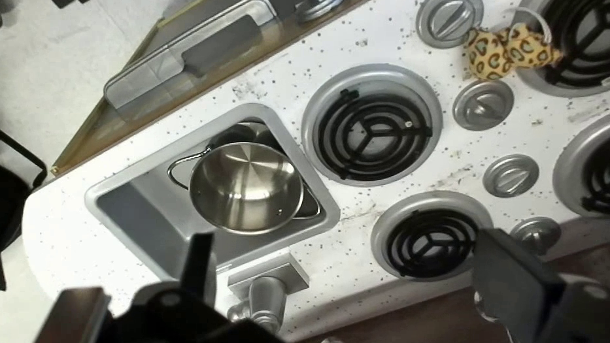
distance camera to the surface at (38, 91): 111.8 centimeters
the surface at (265, 261) vs the surface at (254, 138) nearer: the surface at (254, 138)
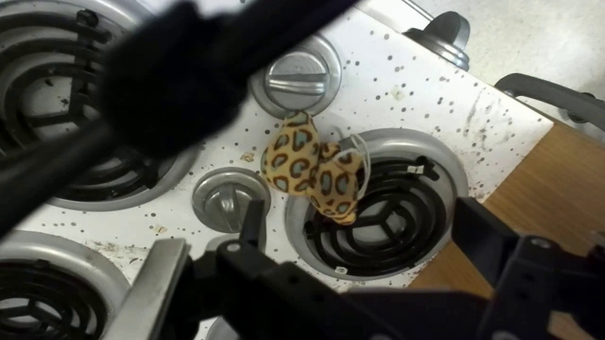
distance camera to the surface at (429, 302): 9.4 centimeters
the surface at (212, 233) vs the table located at (373, 85) nearer: the table located at (373, 85)
